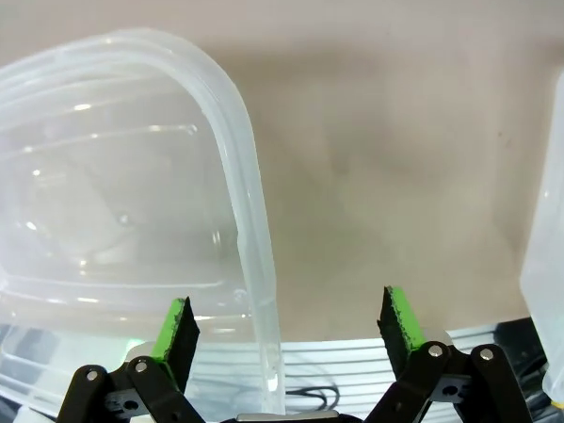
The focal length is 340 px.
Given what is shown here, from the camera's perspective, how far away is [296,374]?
472 mm

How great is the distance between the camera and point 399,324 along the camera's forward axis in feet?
0.36

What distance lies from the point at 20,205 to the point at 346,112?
0.24 meters

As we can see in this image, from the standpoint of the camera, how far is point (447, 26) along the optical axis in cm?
14.3

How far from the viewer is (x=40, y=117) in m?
0.18

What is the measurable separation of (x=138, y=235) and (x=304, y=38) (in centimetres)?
15.7

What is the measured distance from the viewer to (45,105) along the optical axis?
6.86 inches

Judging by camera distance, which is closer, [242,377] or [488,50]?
[488,50]

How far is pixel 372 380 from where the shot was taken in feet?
1.55

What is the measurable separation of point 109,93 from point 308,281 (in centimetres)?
16.9

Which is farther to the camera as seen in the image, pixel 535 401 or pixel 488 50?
pixel 535 401

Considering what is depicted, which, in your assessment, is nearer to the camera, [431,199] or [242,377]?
[431,199]

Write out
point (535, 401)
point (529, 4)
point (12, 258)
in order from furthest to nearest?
point (535, 401), point (12, 258), point (529, 4)

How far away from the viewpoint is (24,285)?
0.814 ft

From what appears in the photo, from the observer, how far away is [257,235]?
0.20 m

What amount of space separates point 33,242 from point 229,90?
0.663ft

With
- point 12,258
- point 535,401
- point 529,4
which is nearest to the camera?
point 529,4

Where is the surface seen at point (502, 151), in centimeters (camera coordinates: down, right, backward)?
(-3.6, 12.9, -16.9)

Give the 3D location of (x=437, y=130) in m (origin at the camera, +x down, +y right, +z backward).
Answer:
(-0.044, 0.084, -0.168)

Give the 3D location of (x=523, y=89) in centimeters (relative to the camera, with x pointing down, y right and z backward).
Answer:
(-7.1, 13.8, -15.1)

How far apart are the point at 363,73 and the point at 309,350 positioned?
391 mm

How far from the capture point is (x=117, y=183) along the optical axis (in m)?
0.20

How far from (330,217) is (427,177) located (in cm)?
6.1
